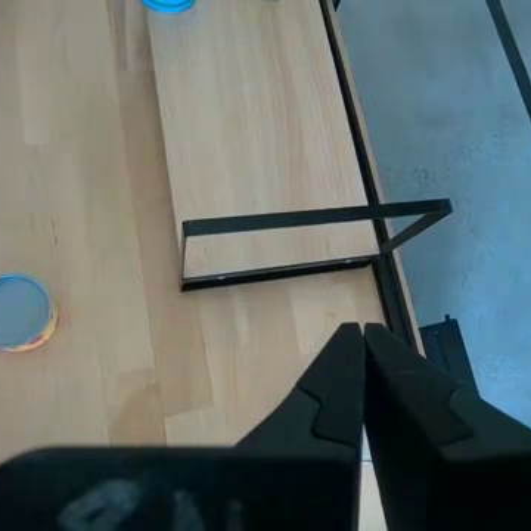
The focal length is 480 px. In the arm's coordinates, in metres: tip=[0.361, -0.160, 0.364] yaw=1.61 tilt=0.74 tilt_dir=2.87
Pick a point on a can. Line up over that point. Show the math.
Can: pixel (11, 309)
Where the gripper would land: (211, 405)
Gap right in the picture ≈ -0.175 m
Gap up in the picture ≈ 0.074 m
Picture right, in the arm's axes = (cos(yaw), sin(yaw)) = (cos(1.61), sin(1.61)) = (-0.039, 0.999)
Picture up, in the arm's axes = (-sin(yaw), cos(yaw)) = (-0.999, -0.039)
Move = gap right * picture right + gap up * picture up = -0.175 * (-0.039, 0.999) + 0.074 * (-0.999, -0.039) = (-0.067, -0.178) m
Target = tip + move = (0.361, -0.160) + (-0.067, -0.178) = (0.294, -0.338) m
Length of the move = sqrt((-0.067)^2 + (-0.178)^2) = 0.190 m
Lined up before moving (within 0.02 m)? 0.190 >= 0.02, so no
